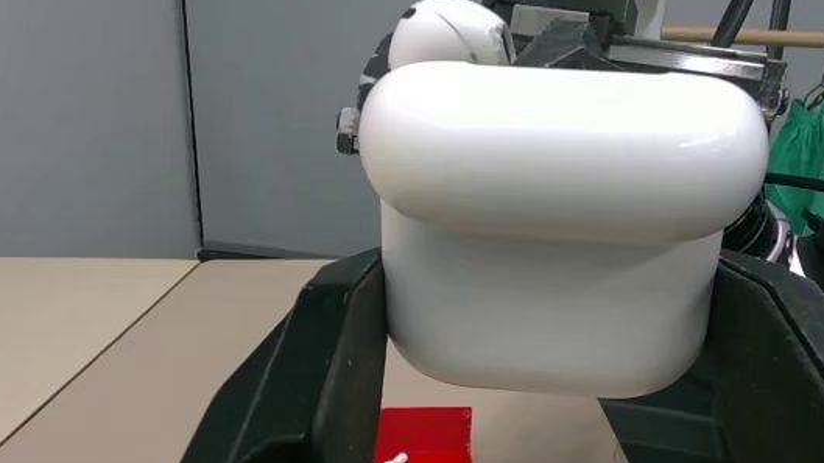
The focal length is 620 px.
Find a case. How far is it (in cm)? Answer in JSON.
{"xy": [555, 234], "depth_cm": 7.8}
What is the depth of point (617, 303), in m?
0.088
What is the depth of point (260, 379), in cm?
6.7
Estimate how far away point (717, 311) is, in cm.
9.1
